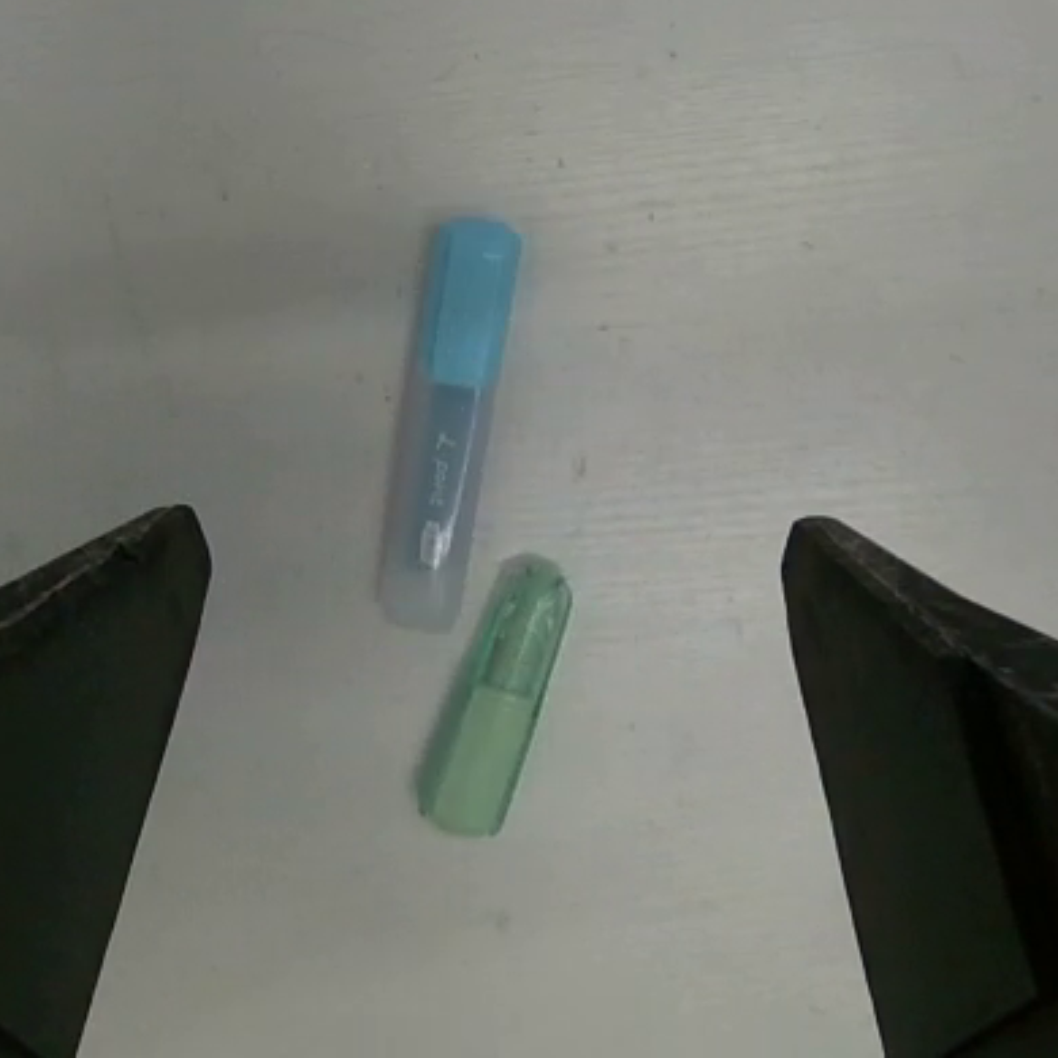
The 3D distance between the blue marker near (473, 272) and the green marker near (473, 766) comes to 0.146 m.
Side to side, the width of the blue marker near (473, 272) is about 0.024 m.
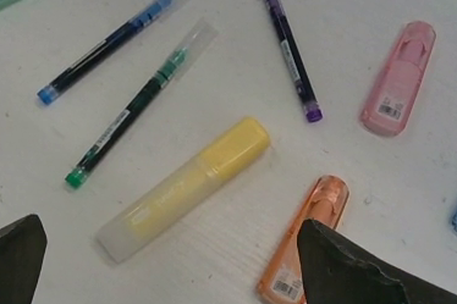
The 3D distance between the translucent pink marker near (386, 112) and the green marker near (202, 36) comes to 0.130 m.
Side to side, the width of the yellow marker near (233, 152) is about 0.023 m.
